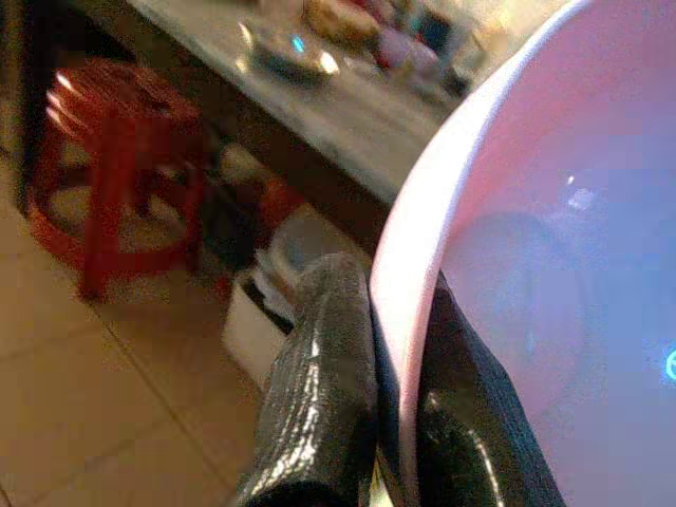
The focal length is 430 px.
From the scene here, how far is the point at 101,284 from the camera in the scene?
0.910 meters

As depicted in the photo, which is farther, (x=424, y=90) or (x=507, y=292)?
(x=424, y=90)

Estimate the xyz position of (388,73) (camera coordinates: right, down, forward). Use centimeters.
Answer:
(10.9, -35.8, 88.2)

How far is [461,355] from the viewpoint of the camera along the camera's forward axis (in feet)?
0.205

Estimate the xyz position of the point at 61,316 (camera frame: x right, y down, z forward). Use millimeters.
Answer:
(-579, 147, 904)

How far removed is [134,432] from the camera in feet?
2.669

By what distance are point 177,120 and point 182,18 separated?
32.4 centimetres

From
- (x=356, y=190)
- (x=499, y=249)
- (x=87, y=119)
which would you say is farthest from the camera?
(x=87, y=119)

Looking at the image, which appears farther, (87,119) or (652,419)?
(87,119)

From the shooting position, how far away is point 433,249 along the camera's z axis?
6.1cm

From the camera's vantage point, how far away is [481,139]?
61 mm

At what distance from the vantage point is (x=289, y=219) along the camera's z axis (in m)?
1.014

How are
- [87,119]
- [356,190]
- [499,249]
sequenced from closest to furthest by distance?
[499,249], [356,190], [87,119]

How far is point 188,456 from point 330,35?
0.901 m

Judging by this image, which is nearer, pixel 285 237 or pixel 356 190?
pixel 356 190

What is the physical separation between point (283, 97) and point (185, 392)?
0.668 metres

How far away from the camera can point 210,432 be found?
0.856m

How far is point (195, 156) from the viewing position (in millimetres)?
947

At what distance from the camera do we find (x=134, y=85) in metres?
0.909

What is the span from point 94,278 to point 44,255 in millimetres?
215

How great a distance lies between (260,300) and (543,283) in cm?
78.6

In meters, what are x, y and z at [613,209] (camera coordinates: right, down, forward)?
(0.085, -0.011, 0.130)

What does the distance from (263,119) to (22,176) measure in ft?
2.605
